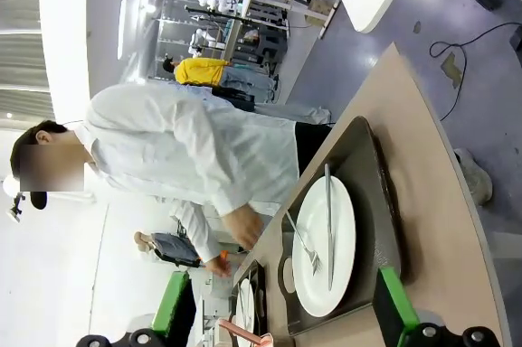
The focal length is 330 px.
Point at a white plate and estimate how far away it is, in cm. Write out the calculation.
Location: (318, 300)
Edge pixels: (323, 177), (323, 315)
Size in pixels = 315 - 177 = 138 px
True size: about 25.4 cm
Distance = focal length * true size / size in pixels = 330 * 25.4 / 138 = 60.7 cm
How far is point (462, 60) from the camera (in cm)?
137.2
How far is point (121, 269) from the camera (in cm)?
485.2
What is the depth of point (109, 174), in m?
0.91
